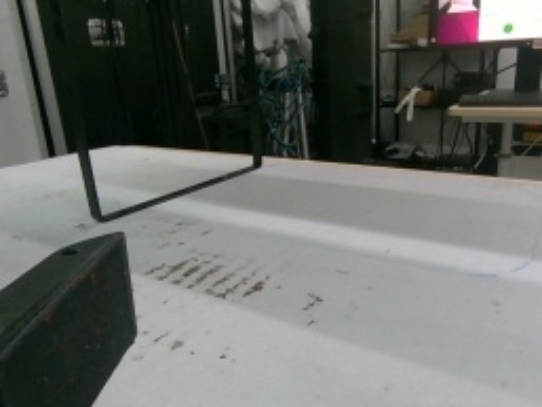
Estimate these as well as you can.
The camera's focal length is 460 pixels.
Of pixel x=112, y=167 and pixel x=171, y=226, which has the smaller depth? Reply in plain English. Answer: The closer one is pixel x=171, y=226.
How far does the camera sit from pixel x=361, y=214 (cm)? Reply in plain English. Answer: Estimated at 34.0 centimeters.
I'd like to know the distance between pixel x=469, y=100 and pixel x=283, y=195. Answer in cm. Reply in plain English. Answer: Roughly 105.3 centimeters in a straight line.
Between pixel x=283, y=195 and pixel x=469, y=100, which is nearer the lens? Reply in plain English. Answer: Should be pixel x=283, y=195.
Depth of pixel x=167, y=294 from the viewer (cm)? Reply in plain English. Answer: Somewhere near 24.7 centimeters.
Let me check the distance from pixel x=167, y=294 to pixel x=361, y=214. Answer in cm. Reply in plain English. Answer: It comes to 15.9 centimeters.
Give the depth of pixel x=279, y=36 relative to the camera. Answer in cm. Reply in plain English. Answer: I'd say 239.9 centimeters.
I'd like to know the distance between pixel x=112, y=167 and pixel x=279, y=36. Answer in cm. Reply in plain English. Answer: That's roughly 201.9 centimeters.
